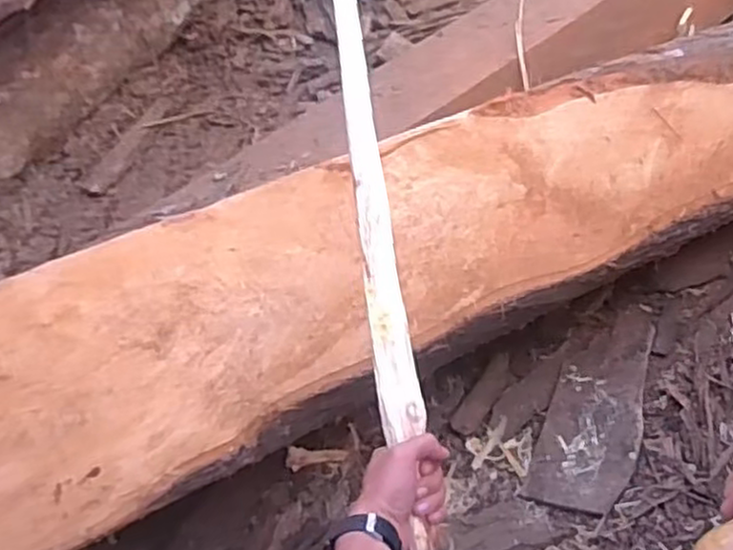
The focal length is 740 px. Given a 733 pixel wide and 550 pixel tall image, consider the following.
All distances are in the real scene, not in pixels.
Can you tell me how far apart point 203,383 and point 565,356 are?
0.56 m

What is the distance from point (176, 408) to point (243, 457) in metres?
0.09

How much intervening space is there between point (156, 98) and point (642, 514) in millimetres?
1147

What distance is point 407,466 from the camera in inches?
24.50

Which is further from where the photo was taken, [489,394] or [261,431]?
[489,394]

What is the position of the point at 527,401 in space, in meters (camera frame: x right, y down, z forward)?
(0.252, 0.198, 1.110)

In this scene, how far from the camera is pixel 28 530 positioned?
32.34 inches

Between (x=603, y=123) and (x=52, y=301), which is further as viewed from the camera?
(x=603, y=123)

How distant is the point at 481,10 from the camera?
1.41 meters

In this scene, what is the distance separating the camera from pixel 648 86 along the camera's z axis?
997 millimetres

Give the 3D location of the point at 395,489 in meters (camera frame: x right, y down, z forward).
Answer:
(0.027, 0.182, 0.614)

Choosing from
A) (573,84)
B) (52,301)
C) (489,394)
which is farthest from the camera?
(489,394)

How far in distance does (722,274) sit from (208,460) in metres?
0.85

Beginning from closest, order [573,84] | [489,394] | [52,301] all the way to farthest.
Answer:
[52,301], [573,84], [489,394]

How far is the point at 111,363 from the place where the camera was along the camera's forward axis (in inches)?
33.46

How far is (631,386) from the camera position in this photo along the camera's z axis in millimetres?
1063

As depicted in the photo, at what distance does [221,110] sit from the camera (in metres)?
1.53

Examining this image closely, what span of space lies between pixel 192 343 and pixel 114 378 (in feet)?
0.27

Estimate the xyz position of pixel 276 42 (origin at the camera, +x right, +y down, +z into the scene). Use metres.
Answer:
(-0.147, -0.429, 1.563)

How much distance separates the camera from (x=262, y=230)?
896 mm

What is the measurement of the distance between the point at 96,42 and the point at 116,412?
866 mm

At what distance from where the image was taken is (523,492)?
101.1 cm

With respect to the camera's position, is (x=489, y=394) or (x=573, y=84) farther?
(x=489, y=394)
